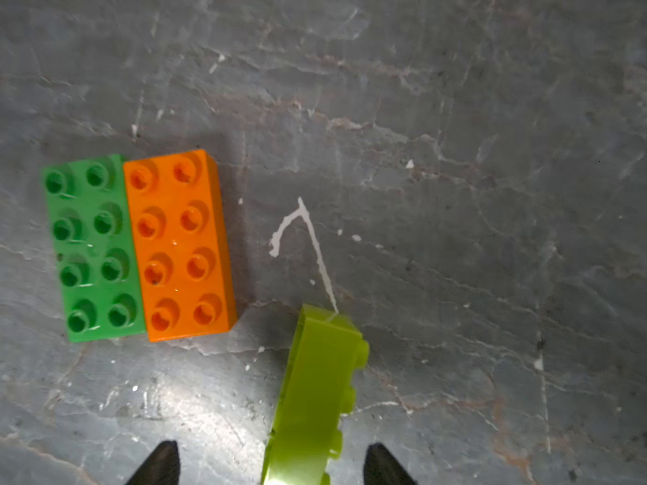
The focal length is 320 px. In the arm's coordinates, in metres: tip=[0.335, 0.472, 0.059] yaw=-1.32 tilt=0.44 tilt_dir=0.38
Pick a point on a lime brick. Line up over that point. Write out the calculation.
Lime brick: pixel (315, 400)
Going straight down, the gripper lands at: (281, 438)
Offset right in the image ≈ 0.011 m
Offset up in the image ≈ 0.013 m
Image right, in the arm's axes = (cos(yaw), sin(yaw)) = (cos(-1.32), sin(-1.32)) = (0.248, -0.969)
Image up, in the arm's axes = (-sin(yaw), cos(yaw)) = (0.969, 0.248)
Move = offset right × image right + offset up × image up = 0.011 × (0.248, -0.969) + 0.013 × (0.969, 0.248) = (0.015, -0.007) m
Target = tip + move = (0.335, 0.472) + (0.015, -0.007) = (0.350, 0.465) m
Distance to move = √(0.015² + (-0.007)²) = 0.017 m
Lined up already (within 0.02 m)? 0.017 < 0.02, so yes
